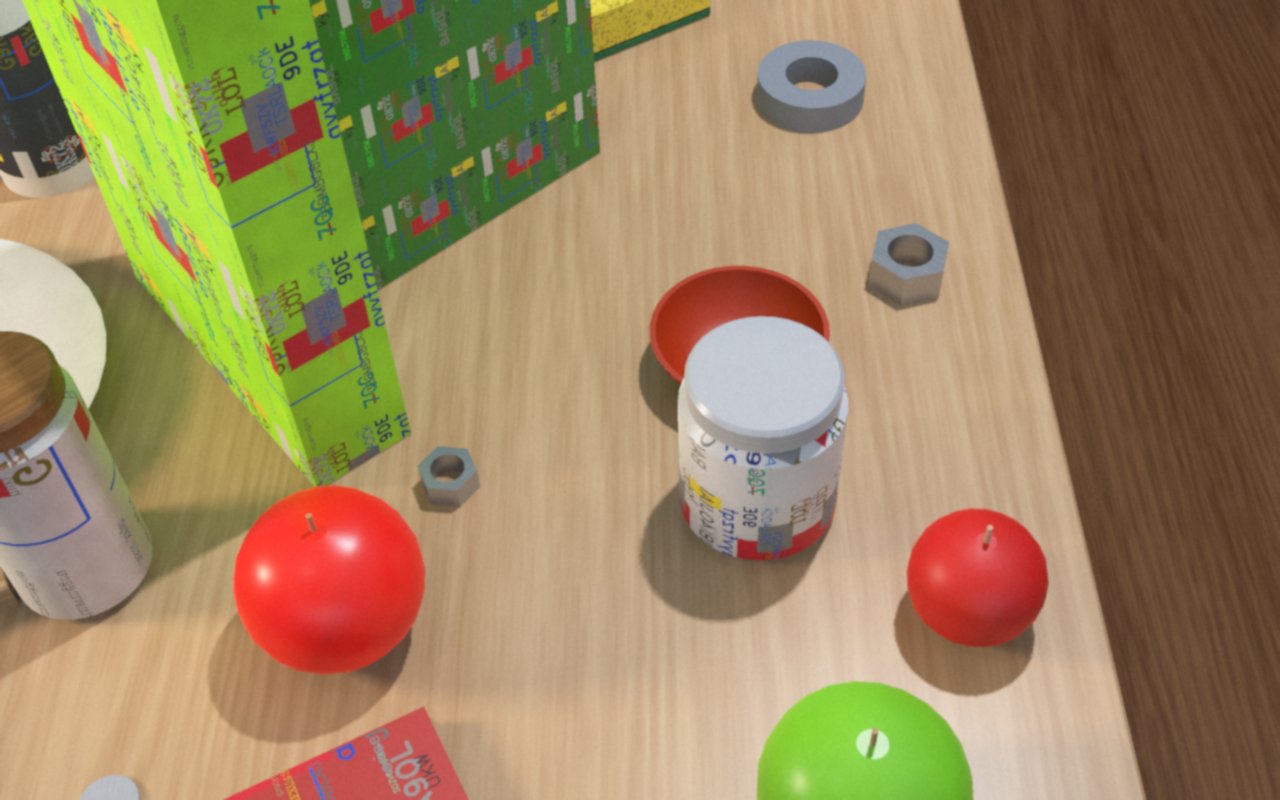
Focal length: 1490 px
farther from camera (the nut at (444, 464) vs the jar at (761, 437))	The nut
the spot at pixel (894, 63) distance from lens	0.932 m
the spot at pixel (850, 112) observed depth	0.891 m
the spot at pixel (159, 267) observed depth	0.758 m
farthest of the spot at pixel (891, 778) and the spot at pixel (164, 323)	The spot at pixel (164, 323)
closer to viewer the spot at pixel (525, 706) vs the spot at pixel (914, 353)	The spot at pixel (525, 706)
